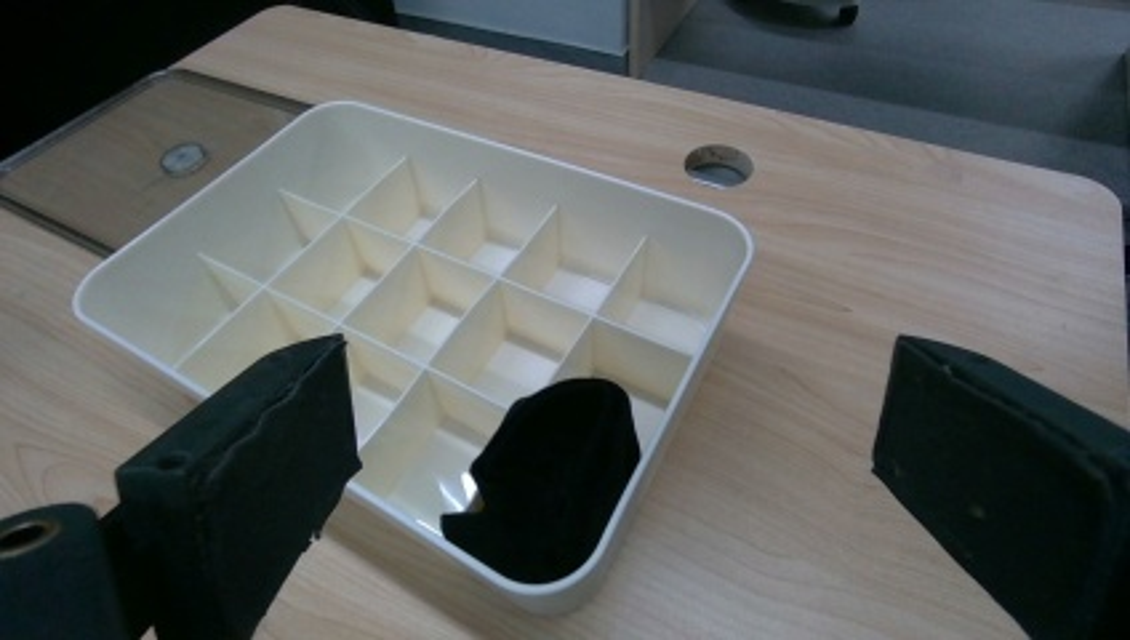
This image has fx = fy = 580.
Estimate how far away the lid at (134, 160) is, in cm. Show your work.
Real size ≈ 20.3 cm
Edge pixels: (35, 220), (253, 90)
Size in the image = √((253 - 35)² + (220 - 90)²) = 254 px
Depth = focal length · real size / size in the image = 580 · 20.3 / 254 = 46.4 cm
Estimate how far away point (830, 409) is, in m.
0.30
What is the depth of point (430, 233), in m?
0.34
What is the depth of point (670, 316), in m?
0.34
